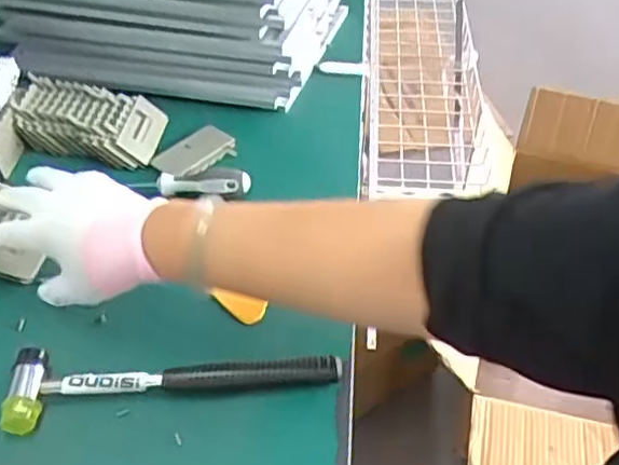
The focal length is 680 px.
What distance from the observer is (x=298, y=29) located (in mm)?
837

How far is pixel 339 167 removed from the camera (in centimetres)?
110.4

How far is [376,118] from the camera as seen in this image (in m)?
1.11

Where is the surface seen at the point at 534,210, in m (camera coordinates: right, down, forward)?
(0.123, -0.012, 0.367)

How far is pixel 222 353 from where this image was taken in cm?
59.9

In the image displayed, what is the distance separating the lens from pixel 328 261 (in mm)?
471

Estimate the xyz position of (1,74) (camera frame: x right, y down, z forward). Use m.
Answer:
(-0.305, -0.156, 0.690)

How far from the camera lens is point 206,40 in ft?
2.40

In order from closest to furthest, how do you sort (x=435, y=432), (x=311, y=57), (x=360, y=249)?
(x=360, y=249)
(x=311, y=57)
(x=435, y=432)

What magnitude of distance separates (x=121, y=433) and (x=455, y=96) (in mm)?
926

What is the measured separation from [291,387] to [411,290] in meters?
0.14

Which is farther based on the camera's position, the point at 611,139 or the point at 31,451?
the point at 611,139

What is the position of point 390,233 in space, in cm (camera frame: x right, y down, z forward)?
(5.4, 0.1, 44.8)

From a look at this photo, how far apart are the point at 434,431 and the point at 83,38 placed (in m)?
0.88

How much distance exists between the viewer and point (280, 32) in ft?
2.40

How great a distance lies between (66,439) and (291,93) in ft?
1.48

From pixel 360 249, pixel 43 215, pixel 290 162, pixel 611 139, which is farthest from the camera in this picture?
pixel 611 139

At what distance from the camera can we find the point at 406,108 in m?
1.20

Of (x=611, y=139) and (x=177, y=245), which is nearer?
(x=177, y=245)

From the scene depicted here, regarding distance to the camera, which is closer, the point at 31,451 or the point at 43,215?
the point at 31,451

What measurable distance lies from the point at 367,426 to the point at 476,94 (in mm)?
634

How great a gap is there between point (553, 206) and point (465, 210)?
88 mm

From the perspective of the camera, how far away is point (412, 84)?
1192 mm
